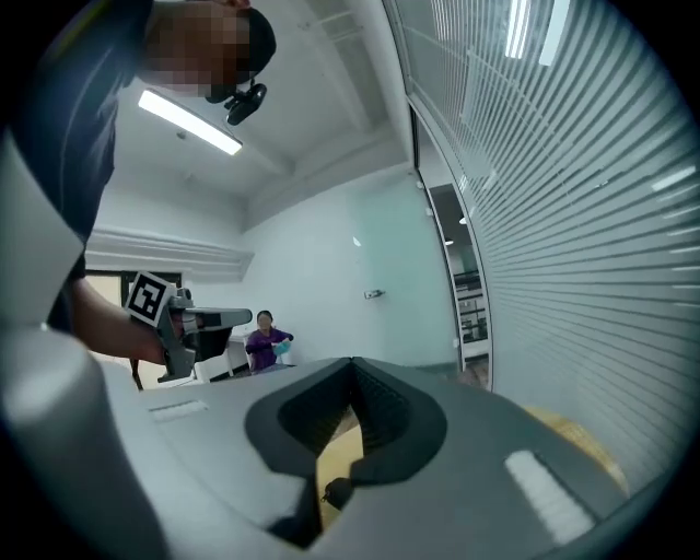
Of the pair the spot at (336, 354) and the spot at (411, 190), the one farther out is the spot at (336, 354).
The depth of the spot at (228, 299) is 8.6 ft.
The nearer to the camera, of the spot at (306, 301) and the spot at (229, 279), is the spot at (306, 301).
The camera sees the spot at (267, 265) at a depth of 8.5 ft.
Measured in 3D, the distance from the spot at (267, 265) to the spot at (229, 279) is 3.0 ft.
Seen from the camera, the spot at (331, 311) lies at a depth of 7.0 ft.
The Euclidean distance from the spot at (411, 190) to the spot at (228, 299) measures 11.2 ft.
